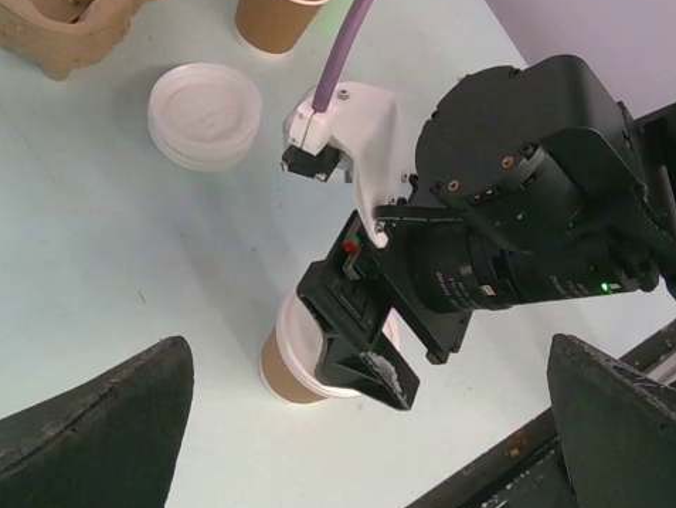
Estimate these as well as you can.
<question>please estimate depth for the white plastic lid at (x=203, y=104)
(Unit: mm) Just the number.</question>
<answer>529</answer>
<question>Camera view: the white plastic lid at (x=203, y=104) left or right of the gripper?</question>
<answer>left</answer>
